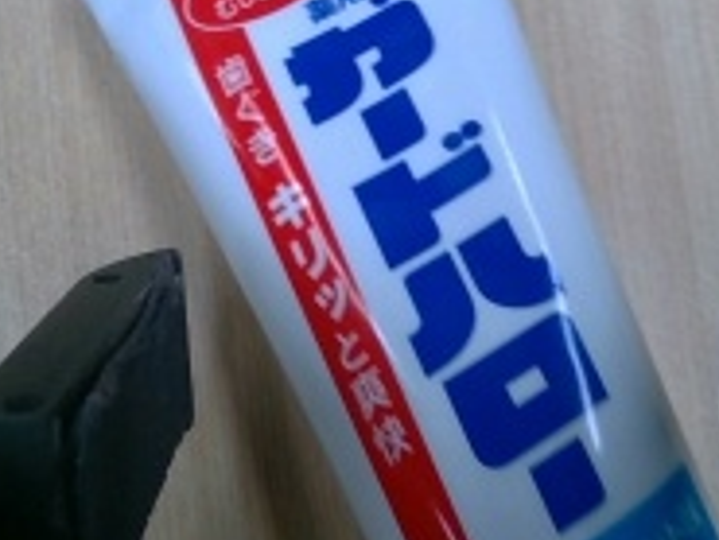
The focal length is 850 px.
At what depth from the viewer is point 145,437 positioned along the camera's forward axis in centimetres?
8.0

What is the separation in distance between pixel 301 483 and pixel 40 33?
7.9cm

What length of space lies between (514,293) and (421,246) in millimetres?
13

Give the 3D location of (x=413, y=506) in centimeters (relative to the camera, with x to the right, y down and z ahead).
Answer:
(0.7, 2.8, 10.2)

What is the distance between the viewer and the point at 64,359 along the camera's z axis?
0.07 metres

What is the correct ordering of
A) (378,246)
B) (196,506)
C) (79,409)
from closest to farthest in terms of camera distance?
(79,409)
(378,246)
(196,506)

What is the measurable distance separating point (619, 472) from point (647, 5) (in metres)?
0.08

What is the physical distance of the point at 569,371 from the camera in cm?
10.3

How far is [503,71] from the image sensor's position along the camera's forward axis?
10.5 cm

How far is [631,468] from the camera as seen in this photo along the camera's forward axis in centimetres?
10.4

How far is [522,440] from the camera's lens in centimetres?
10.2

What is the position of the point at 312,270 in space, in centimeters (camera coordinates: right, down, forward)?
(-0.6, 0.0, 10.2)

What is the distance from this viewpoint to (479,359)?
0.10 m

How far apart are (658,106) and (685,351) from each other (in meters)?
0.04

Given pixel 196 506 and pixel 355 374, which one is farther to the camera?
pixel 196 506

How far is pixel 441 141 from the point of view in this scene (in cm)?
10.3

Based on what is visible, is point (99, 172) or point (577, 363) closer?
point (577, 363)

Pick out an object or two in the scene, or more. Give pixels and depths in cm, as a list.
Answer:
- toothpaste tube (421, 281): 10.2 cm
